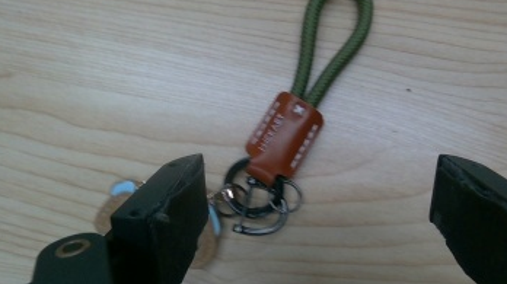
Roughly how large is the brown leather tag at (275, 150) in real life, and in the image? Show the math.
Real size ≈ 3.9 cm
Edge pixels: (258, 178), (305, 102)
Size in pixels = sqrt((305 - 258)^2 + (178 - 102)^2) = 89 px
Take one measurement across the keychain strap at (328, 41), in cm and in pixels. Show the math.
Real size ≈ 2.7 cm
Edge pixels: (302, 37), (359, 47)
Size in pixels = sqrt((359 - 302)^2 + (47 - 37)^2) = 58 px
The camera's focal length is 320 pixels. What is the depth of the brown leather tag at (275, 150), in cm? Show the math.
Depth = focal length * real size / size in pixels = 320 * 3.9 / 89 = 14.0 cm
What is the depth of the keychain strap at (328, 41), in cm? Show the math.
Depth = focal length * real size / size in pixels = 320 * 2.7 / 58 = 14.9 cm
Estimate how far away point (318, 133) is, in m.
0.144
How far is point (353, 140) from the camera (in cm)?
14.9
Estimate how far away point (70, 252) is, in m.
0.061
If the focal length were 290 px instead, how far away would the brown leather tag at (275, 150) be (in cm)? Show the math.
Depth = focal length * real size / size in pixels = 290 * 3.9 / 89 = 12.7 cm
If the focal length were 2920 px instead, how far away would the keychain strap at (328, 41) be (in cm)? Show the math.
Depth = focal length * real size / size in pixels = 2920 * 2.7 / 58 = 135.9 cm
